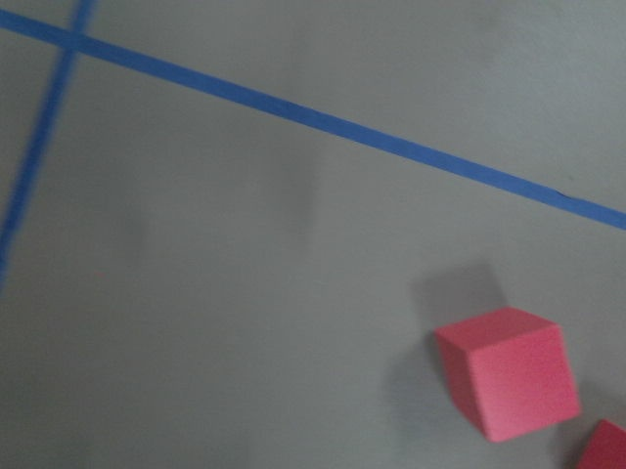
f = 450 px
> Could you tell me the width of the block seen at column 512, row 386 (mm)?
For the block seen at column 512, row 386, the width is 69 millimetres.
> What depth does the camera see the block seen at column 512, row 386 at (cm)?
The block seen at column 512, row 386 sits 23.4 centimetres from the camera.
